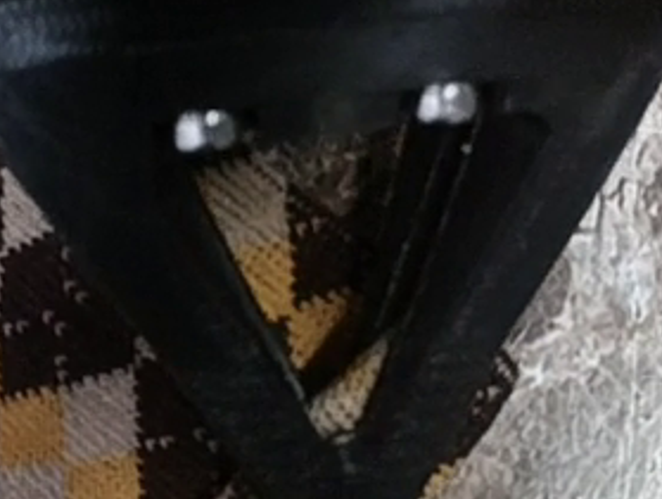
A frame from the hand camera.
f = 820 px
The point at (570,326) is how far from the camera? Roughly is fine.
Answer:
12 centimeters.
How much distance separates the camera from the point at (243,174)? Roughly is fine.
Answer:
13 centimeters.
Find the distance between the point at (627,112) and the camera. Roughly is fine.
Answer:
8 centimeters.
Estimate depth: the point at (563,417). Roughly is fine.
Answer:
12 centimeters.
